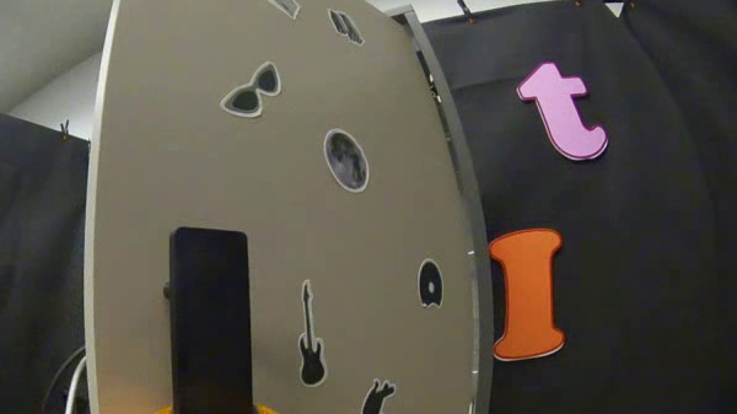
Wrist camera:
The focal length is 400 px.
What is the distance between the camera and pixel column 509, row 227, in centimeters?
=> 85.8
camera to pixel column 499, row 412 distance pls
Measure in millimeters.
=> 743
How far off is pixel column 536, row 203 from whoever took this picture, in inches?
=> 33.5
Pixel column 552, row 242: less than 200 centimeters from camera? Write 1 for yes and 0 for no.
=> 1
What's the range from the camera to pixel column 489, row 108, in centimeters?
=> 94.3
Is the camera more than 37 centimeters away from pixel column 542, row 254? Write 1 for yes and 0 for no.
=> 1
